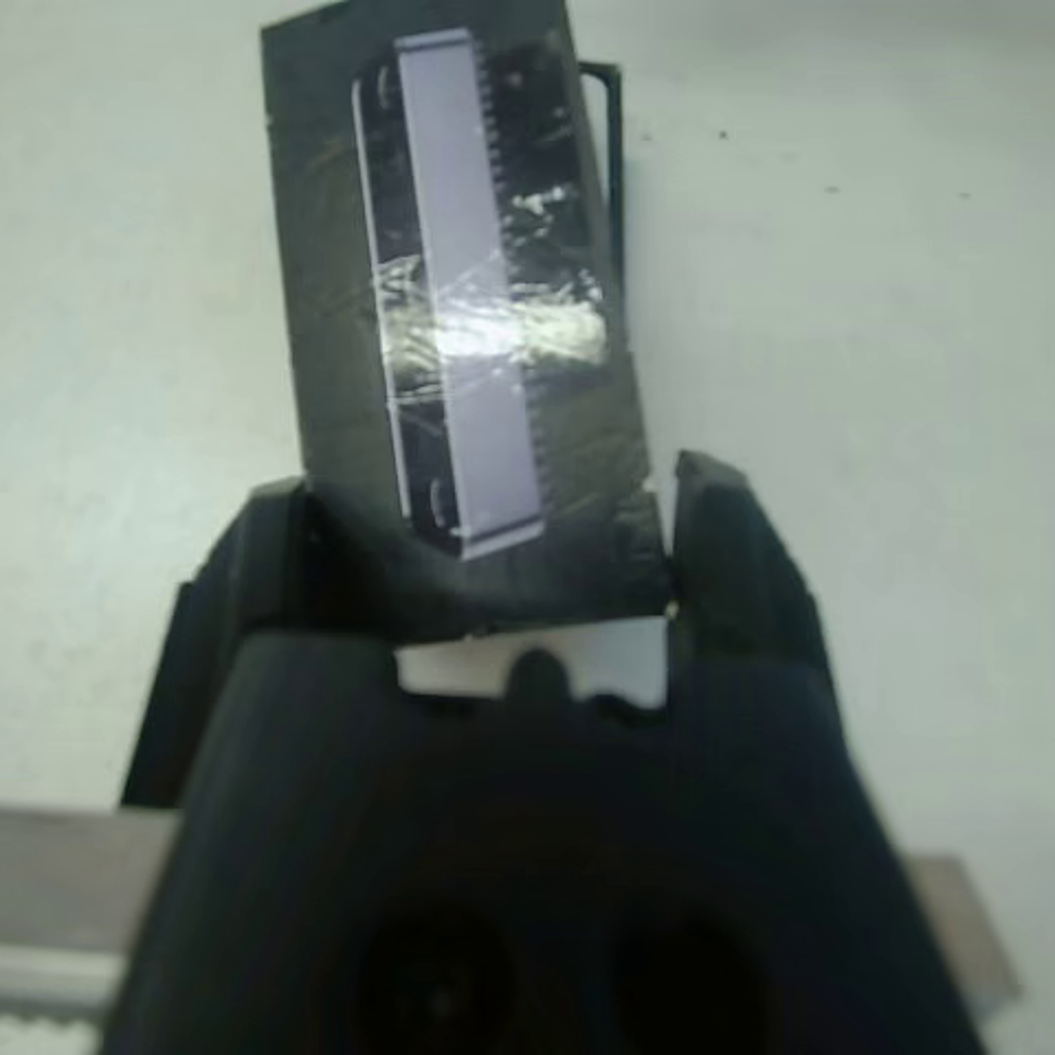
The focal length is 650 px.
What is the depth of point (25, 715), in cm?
12.5
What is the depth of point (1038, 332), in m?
0.150
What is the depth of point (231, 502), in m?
0.138
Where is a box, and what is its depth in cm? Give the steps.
Pixel: (473, 445)
Edges: (290, 340), (618, 289)
Apparent span = √((618 - 290)² + (340 - 289)²) = 332 px
True span ≈ 5.1 cm
Distance from the camera = focal length · true span / apparent span = 650 · 5.1 / 332 = 10.0 cm
